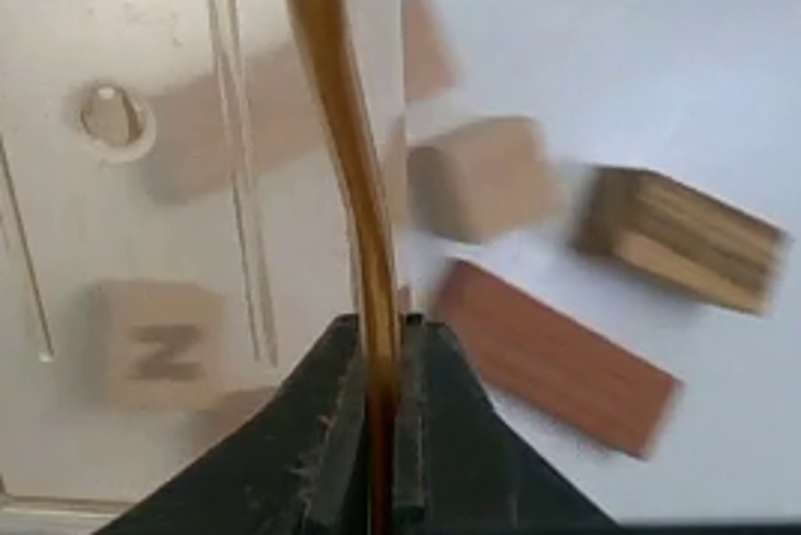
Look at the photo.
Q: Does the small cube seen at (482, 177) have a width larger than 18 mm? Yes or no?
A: Yes.
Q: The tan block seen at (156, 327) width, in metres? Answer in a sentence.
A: For the tan block seen at (156, 327), the width is 0.028 m.
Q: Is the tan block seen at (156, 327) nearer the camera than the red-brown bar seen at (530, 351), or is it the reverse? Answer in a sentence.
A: Comparing the tan block seen at (156, 327) with the red-brown bar seen at (530, 351), the nearer to the camera is the tan block.
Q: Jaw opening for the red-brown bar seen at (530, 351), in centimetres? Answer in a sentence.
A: The true width of the red-brown bar seen at (530, 351) is 2.9 cm.
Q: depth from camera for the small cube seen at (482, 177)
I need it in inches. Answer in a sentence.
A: Along the camera's viewing axis, the small cube seen at (482, 177) is 13.3 in out.
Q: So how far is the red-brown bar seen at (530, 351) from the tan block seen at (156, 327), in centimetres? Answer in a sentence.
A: In the real scene, the red-brown bar seen at (530, 351) and the tan block seen at (156, 327) are separated by 12.0 cm, point to point.
